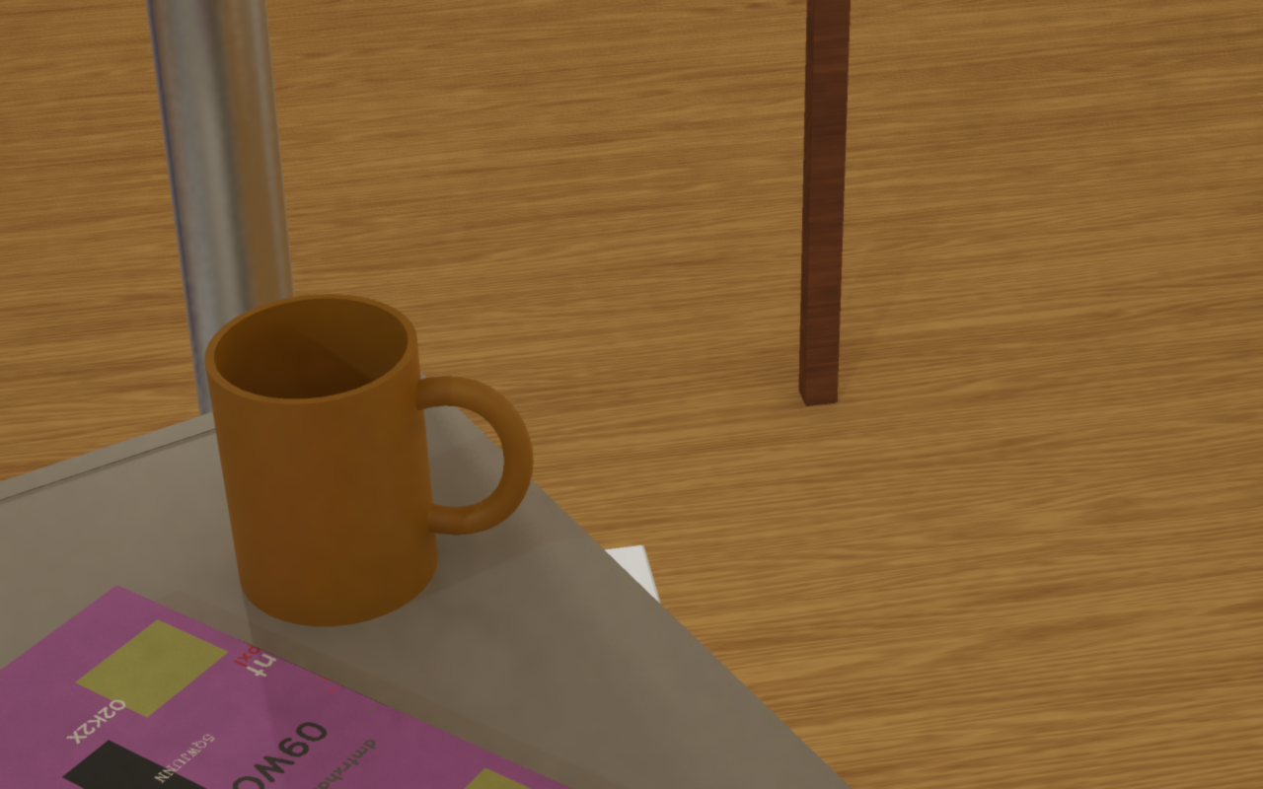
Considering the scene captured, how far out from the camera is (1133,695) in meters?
2.733

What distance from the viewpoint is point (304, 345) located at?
71.9 cm

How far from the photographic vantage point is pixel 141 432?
332.2 cm

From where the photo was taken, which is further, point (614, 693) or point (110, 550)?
point (110, 550)

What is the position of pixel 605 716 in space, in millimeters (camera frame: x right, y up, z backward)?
(-8, -102, -662)

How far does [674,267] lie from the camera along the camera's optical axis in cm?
372.8

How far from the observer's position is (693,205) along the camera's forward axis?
392.7cm

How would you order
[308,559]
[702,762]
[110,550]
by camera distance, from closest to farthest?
[702,762] < [308,559] < [110,550]

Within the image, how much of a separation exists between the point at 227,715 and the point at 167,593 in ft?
0.286

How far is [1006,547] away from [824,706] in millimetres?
442

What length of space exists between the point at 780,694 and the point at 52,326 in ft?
5.113

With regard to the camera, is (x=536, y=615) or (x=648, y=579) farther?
(x=648, y=579)

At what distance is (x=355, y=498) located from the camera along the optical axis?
0.678 metres

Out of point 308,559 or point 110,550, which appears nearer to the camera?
point 308,559

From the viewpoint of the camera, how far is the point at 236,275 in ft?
3.148

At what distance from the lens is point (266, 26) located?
918 mm

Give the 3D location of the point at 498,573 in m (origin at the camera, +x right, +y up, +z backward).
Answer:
(-0.046, -0.062, -0.725)

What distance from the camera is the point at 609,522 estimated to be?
3.087m

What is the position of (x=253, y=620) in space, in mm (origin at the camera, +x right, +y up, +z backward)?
(-128, -77, -707)

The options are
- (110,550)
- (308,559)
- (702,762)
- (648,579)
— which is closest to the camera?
(702,762)

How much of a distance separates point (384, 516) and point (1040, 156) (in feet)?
11.559

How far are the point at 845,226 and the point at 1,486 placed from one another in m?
3.148

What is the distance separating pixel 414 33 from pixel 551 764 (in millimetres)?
4145
